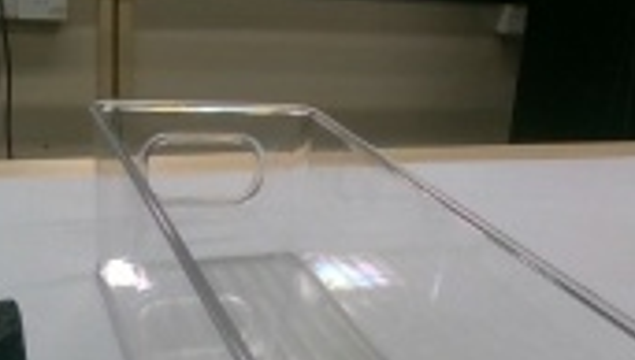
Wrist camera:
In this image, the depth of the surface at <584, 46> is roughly 5.2 feet.
